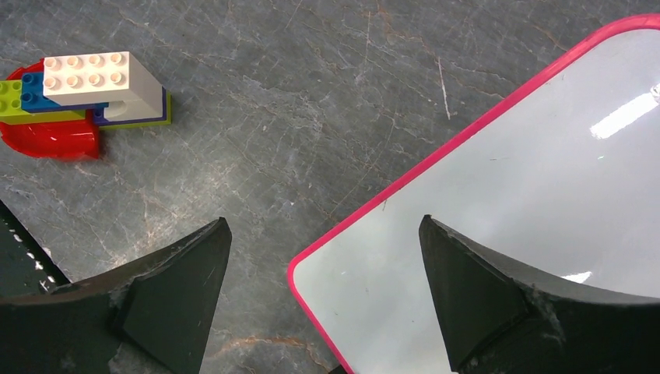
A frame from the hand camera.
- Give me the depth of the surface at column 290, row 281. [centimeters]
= 27.9
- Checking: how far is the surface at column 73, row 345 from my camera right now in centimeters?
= 6.0
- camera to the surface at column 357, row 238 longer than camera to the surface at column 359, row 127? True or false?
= False
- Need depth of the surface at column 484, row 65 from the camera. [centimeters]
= 35.5
